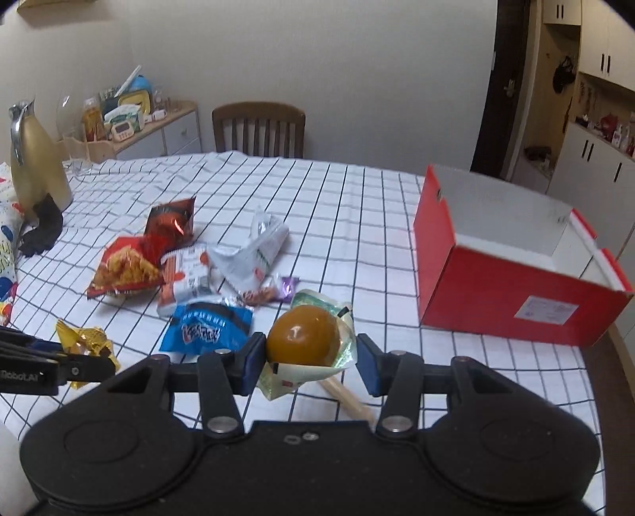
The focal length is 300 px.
How far is the red box at (x=495, y=293) located from the surface at (x=250, y=116)? -> 109.2 centimetres
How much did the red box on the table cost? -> I can't tell the price of the red box from a photo.
Next: the surface at (x=457, y=218) or the wooden chair at (x=260, y=127), which is closer to the camera? -> the surface at (x=457, y=218)
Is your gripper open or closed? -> Partly open, around a round brown object
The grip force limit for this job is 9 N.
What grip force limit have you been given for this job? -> The grip force limit is 9 N.
Compute the depth of the red box at (x=495, y=293) in camera coordinates. -> 22.4 centimetres
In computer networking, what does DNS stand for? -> Domain Name System
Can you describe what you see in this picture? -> A black gripper is at a table with a white grid-patterned cloth, with a round brown object between its jaws, several snack packets nearby, an open red box on the right, and a wooden chair behind.
